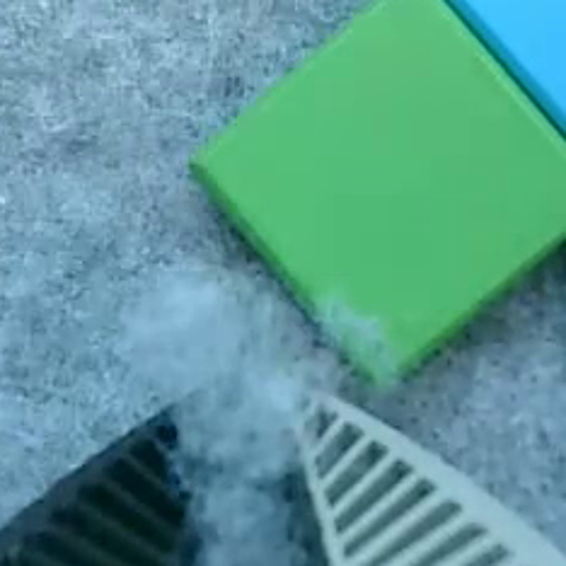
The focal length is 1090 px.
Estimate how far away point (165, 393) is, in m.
0.127
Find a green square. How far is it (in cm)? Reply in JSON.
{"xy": [397, 177], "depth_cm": 12.1}
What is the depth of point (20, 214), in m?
0.134
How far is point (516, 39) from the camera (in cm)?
12.2
